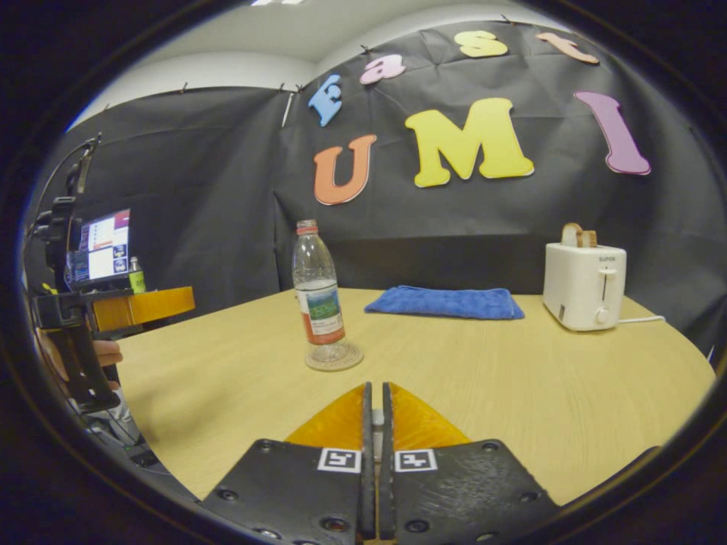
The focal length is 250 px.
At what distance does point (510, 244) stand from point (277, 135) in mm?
1352

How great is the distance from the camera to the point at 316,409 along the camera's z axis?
21.8 cm

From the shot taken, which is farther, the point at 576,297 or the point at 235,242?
the point at 235,242

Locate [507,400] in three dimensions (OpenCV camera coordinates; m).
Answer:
(0.150, 0.154, 0.187)

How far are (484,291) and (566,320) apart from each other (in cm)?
26.7

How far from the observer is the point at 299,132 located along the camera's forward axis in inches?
41.72

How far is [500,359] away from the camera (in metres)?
0.276

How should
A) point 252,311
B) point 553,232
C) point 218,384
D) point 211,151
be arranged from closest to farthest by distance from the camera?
point 218,384, point 553,232, point 252,311, point 211,151

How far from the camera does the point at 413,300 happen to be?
0.560 metres

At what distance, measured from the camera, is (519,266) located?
1.754ft

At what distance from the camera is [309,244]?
1.083 ft

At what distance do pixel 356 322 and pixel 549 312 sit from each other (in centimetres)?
43.3

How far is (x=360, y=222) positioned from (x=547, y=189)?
612 millimetres

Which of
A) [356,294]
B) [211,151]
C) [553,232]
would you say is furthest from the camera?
[211,151]

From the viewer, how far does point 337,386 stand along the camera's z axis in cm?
26.7

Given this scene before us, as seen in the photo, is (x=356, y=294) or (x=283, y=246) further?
(x=283, y=246)

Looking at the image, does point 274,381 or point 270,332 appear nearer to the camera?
point 274,381

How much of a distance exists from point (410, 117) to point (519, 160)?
1.385ft

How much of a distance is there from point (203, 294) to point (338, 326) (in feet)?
3.170

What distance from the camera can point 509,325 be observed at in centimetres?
38.5

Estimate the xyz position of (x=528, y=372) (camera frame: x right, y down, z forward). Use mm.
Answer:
(205, 144, 227)

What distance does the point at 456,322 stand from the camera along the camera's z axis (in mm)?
445

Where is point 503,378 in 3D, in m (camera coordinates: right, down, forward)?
(0.168, 0.146, 0.231)
